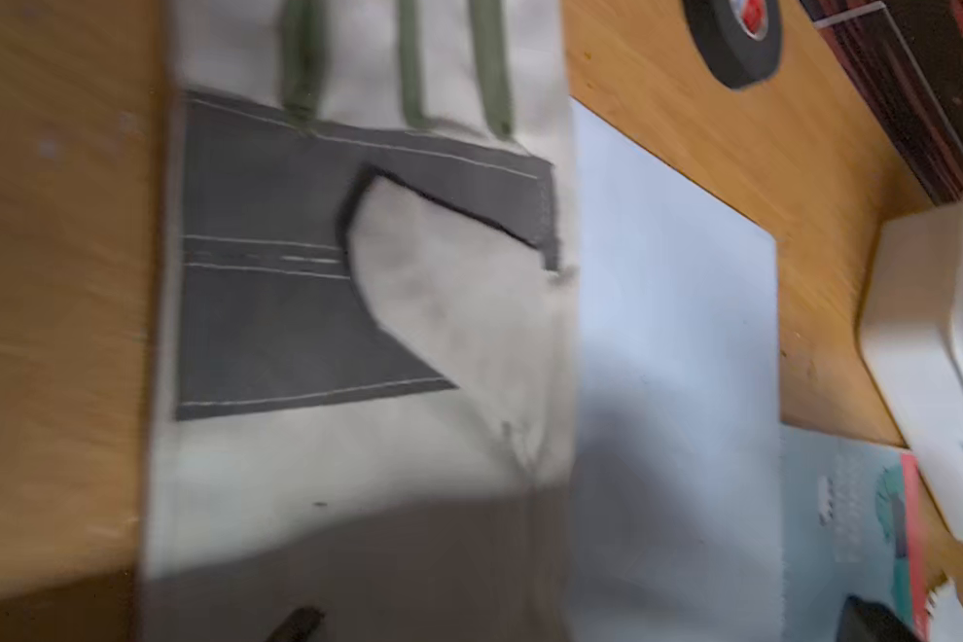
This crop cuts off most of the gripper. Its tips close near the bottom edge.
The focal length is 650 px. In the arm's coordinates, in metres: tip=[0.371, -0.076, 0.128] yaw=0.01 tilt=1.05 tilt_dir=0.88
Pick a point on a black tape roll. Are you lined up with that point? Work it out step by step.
Black tape roll: pixel (731, 3)
Where the gripper would land if lowered vertically: (247, 552)
Gap right in the image ~ 0.224 m
Gap up in the image ~ 0.252 m
Image right, in the arm's axes = (cos(yaw), sin(yaw)) = (cos(0.01), sin(0.01)) = (1.000, 0.010)
Image up, in the arm's axes = (-sin(yaw), cos(yaw)) = (-0.010, 1.000)
Move = gap right * image right + gap up * image up = 0.224 * (1.000, 0.010) + 0.252 * (-0.010, 1.000) = (0.221, 0.254) m
Target = tip + move = (0.371, -0.076) + (0.221, 0.254) = (0.592, 0.178) m
Length of the move = sqrt(0.221**2 + 0.254**2) = 0.337 m
Lined up (within 0.02 m)? 0.337 >= 0.02, so no
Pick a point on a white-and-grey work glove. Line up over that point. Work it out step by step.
White-and-grey work glove: pixel (368, 239)
Where the gripper would land if lowered vertically: (247, 552)
Gap right in the image ~ 0.025 m
Gap up in the image ~ 0.083 m
Image right, in the arm's axes = (cos(yaw), sin(yaw)) = (cos(0.01), sin(0.01)) = (1.000, 0.010)
Image up, in the arm's axes = (-sin(yaw), cos(yaw)) = (-0.010, 1.000)
Move = gap right * image right + gap up * image up = 0.025 * (1.000, 0.010) + 0.083 * (-0.010, 1.000) = (0.024, 0.083) m
Target = tip + move = (0.371, -0.076) + (0.024, 0.083) = (0.395, 0.007) m
Length of the move = sqrt(0.024**2 + 0.083**2) = 0.086 m
Already lined up (within 0.02 m)? 0.086 >= 0.02, so no
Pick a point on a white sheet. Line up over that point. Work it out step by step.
White sheet: pixel (669, 380)
Where the gripper would land if lowered vertically: (247, 552)
Gap right in the image ~ 0.184 m
Gap up in the image ~ 0.052 m
Image right, in the arm's axes = (cos(yaw), sin(yaw)) = (cos(0.01), sin(0.01)) = (1.000, 0.010)
Image up, in the arm's axes = (-sin(yaw), cos(yaw)) = (-0.010, 1.000)
Move = gap right * image right + gap up * image up = 0.184 * (1.000, 0.010) + 0.052 * (-0.010, 1.000) = (0.183, 0.054) m
Target = tip + move = (0.371, -0.076) + (0.183, 0.054) = (0.554, -0.022) m
Length of the move = sqrt(0.183**2 + 0.054**2) = 0.191 m
Already lined up (within 0.02 m)? 0.191 >= 0.02, so no
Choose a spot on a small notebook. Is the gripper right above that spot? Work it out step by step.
Small notebook: pixel (862, 512)
Where the gripper would land if lowered vertically: (247, 552)
Gap right in the image ~ 0.397 m
Gap up in the image ~ -0.016 m, after correcting for the viewing angle (in raw pixels, the point is above the landing spot)
Image right, in the arm's axes = (cos(yaw), sin(yaw)) = (cos(0.01), sin(0.01)) = (1.000, 0.010)
Image up, in the arm's axes = (-sin(yaw), cos(yaw)) = (-0.010, 1.000)
Move = gap right * image right + gap up * image up = 0.397 * (1.000, 0.010) + (-0.016) * (-0.010, 1.000) = (0.397, -0.012) m
Target = tip + move = (0.371, -0.076) + (0.397, -0.012) = (0.768, -0.088) m
Length of the move = sqrt(0.397**2 + (-0.012)**2) = 0.397 m
Lined up (within 0.02 m)? 0.397 >= 0.02, so no
